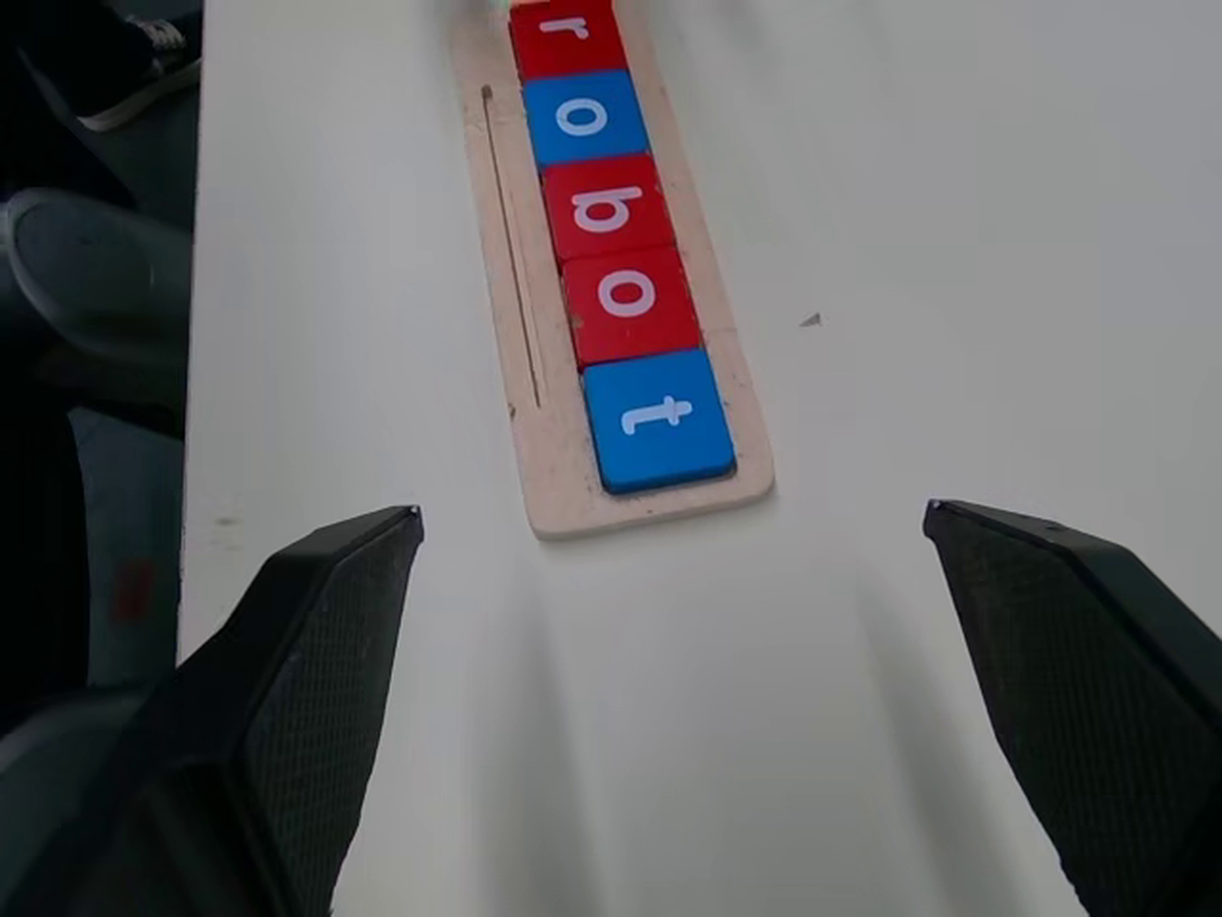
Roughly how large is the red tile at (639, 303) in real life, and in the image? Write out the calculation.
True size ≈ 3.1 cm
Endpoints: (569, 316), (689, 294)
Apparent size = √((689 - 569)² + (316 - 294)²) = 122 px
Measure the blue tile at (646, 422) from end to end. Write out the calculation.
True size ≈ 3.1 cm
Endpoints: (594, 432), (721, 409)
Apparent size = √((721 - 594)² + (432 - 409)²) = 129 px
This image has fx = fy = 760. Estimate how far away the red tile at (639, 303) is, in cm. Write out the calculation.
Depth = focal length × true size / apparent size = 760 × 3.1 / 122 = 19.3 cm
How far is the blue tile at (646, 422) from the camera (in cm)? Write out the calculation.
Depth = focal length × true size / apparent size = 760 × 3.1 / 129 = 18.3 cm
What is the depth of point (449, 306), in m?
0.20
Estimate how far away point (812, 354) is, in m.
0.20
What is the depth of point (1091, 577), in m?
0.07
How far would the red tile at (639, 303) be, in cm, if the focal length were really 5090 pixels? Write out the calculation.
Depth = focal length × true size / apparent size = 5090 × 3.1 / 122 = 129.3 cm
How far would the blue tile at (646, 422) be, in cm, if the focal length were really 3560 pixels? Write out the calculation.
Depth = focal length × true size / apparent size = 3560 × 3.1 / 129 = 85.6 cm
